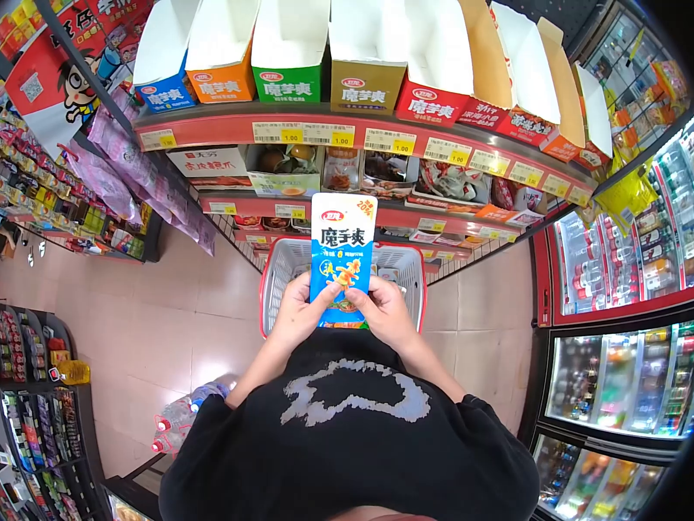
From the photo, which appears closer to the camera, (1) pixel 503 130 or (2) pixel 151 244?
(1) pixel 503 130

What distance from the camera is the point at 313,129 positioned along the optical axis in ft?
0.923

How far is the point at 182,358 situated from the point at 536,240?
8.052 ft

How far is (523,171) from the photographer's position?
30.5 centimetres

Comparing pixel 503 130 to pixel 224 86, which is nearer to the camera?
pixel 224 86

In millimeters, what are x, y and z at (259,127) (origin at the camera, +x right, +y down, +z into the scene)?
(-100, -158, 275)

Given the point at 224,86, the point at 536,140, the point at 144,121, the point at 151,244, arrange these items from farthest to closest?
the point at 151,244, the point at 536,140, the point at 144,121, the point at 224,86

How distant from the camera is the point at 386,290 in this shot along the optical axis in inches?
12.20

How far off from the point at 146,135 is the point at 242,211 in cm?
39.1

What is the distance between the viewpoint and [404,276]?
85.8 centimetres

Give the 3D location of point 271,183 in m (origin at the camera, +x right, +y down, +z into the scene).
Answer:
(-0.132, -0.136, 0.444)

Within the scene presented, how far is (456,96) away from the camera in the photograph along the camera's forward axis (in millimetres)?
228

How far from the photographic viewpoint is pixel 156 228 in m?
1.318

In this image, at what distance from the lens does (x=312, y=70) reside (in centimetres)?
21.5

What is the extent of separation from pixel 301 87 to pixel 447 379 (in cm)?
41.4

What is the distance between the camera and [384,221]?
2.441 feet

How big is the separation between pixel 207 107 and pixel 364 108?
194mm

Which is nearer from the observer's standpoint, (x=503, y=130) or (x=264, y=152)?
(x=503, y=130)

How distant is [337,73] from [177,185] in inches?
15.41

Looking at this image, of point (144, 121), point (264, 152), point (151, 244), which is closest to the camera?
point (144, 121)

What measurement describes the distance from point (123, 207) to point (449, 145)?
44.3 cm

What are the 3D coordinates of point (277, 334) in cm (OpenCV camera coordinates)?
(-8.2, 8.9, 30.4)

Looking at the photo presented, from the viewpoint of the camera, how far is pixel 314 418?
23.4 cm
